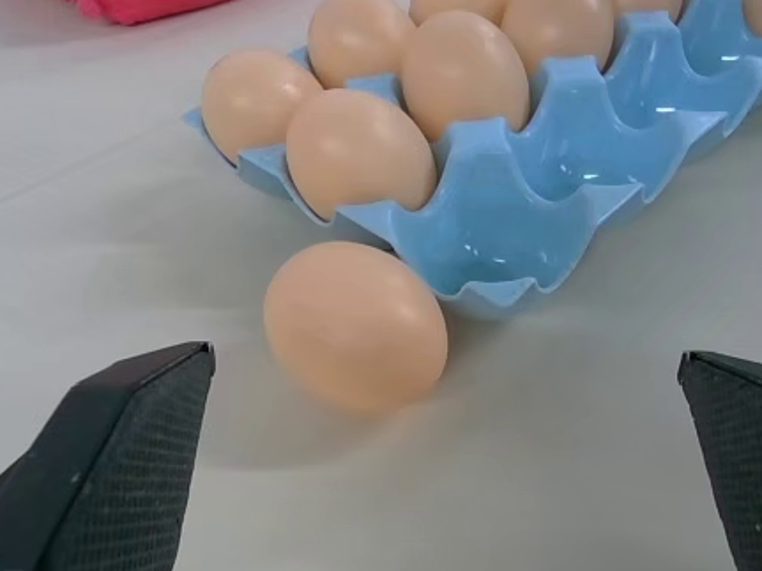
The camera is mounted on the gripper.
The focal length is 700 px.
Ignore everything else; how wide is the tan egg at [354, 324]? That'd be about 4.7 cm.
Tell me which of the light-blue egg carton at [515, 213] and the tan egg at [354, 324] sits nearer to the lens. That's the tan egg.
